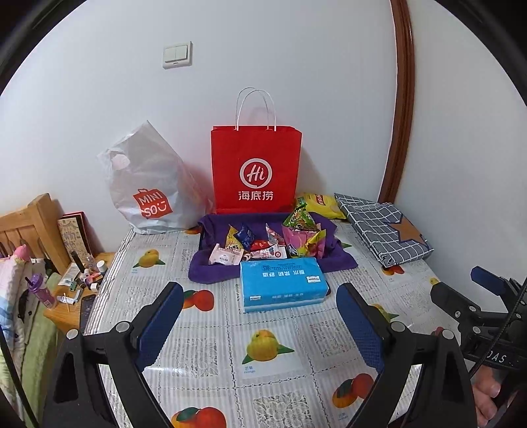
How is the dark blue snack packet positioned relative to the camera? Give its x, y, z in centimetres, where the axes are x right, y down, z forward.
(-3.1, 1.8, 45.2)
What are the camera-frame x, y, z coordinates of the white logo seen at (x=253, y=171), in centimetres? The axes are x right, y down, z forward.
(-1.7, -14.9, 51.5)
